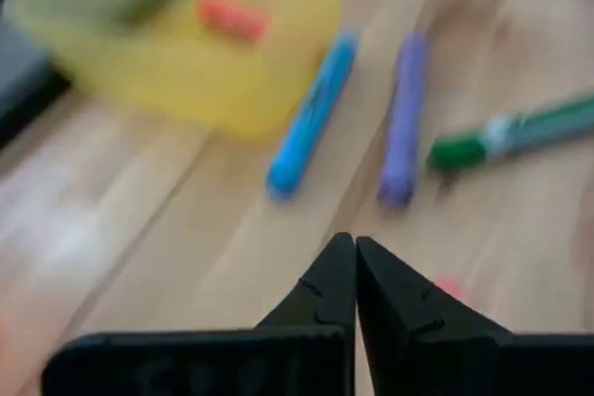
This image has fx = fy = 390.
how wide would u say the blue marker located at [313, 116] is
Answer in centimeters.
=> 1.7 centimeters
